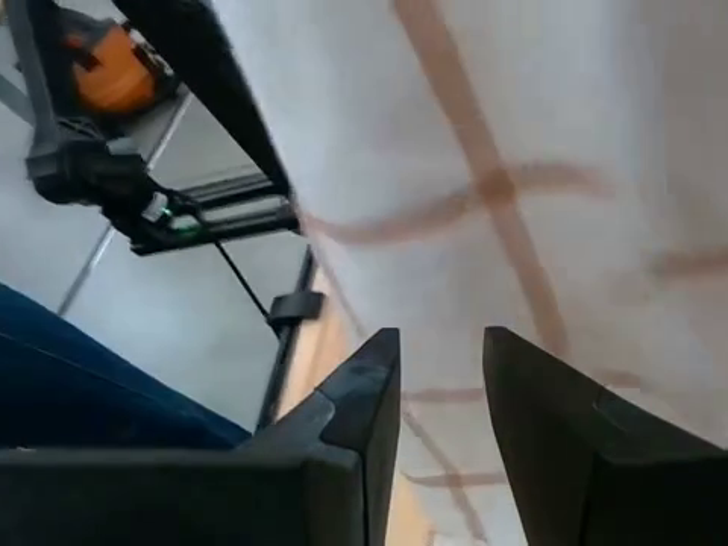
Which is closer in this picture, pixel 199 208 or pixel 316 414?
pixel 316 414

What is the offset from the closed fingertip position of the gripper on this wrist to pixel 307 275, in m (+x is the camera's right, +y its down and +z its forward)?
(-0.070, -0.016, 0.362)

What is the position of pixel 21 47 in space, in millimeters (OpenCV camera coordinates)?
(-343, -226, 511)

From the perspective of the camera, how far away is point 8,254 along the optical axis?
2.392m

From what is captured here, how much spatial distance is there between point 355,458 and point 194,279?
1.820 metres

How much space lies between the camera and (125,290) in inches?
76.97

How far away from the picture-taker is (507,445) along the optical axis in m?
0.090

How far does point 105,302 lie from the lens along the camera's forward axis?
1.970m

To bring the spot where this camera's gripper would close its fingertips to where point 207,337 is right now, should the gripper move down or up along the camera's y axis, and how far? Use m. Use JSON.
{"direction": "down", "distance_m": 0.185}

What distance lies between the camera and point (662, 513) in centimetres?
4.7

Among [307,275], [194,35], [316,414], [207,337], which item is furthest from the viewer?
[207,337]

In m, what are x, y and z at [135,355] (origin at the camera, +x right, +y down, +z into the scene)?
(-0.769, 0.280, 1.706)

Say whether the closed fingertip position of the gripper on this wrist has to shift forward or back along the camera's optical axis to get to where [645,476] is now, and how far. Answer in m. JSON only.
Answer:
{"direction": "back", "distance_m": 0.059}

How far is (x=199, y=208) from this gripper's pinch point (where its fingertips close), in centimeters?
53.4

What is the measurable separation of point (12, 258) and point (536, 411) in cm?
282.6

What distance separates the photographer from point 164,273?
1.893 meters

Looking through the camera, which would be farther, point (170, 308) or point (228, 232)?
point (170, 308)

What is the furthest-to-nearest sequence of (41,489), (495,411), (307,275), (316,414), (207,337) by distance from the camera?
(207,337) > (307,275) > (495,411) > (316,414) > (41,489)

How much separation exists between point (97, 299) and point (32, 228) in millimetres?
785

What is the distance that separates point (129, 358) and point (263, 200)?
139.7cm

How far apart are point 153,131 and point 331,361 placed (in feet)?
8.450

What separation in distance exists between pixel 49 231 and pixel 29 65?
2.198 metres

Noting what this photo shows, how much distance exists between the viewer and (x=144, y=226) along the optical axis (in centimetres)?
58.6

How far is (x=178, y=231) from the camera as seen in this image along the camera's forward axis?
1.932ft

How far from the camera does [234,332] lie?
1538 mm

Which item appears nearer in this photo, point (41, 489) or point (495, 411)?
point (41, 489)

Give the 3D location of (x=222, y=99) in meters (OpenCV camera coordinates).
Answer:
(-0.110, -0.135, 0.390)
